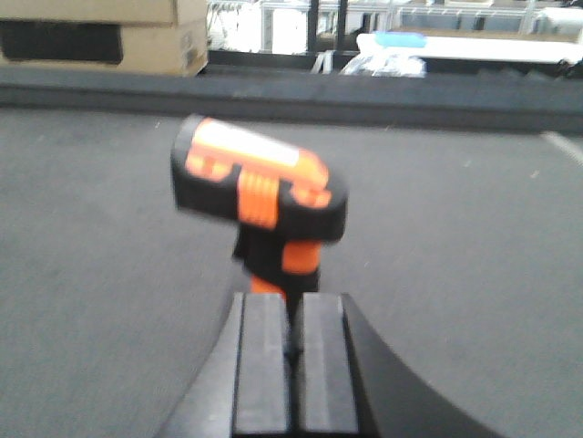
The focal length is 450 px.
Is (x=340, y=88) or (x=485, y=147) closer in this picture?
(x=485, y=147)

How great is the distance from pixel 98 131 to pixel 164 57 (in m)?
0.208

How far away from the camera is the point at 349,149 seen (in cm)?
75.9

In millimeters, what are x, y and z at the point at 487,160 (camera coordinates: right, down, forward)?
(319, -75, 728)

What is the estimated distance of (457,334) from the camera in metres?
0.380

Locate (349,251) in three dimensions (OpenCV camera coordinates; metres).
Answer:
(0.064, 0.049, 0.489)

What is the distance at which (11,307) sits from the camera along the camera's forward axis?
401 mm

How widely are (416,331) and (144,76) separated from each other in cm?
72.2

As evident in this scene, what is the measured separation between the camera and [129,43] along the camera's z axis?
88.7 cm

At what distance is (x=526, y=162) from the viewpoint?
72.3cm

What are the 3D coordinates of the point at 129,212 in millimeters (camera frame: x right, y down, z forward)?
(-200, 7, 558)

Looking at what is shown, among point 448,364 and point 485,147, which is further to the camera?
point 485,147

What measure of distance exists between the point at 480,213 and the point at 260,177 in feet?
1.371

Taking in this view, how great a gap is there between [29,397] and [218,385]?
1.011 ft

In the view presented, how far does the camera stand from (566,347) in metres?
0.368

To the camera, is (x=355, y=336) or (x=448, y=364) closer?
(x=355, y=336)

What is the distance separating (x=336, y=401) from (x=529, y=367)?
331 mm

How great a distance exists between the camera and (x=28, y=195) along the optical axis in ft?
1.934

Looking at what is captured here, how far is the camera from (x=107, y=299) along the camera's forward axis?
413mm

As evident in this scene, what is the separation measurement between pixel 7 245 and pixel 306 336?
494 millimetres

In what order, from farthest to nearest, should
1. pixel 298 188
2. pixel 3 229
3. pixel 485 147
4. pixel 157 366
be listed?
pixel 485 147, pixel 3 229, pixel 157 366, pixel 298 188

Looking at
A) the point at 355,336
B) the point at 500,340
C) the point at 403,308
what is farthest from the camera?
the point at 403,308

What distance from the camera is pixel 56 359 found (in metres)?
0.350
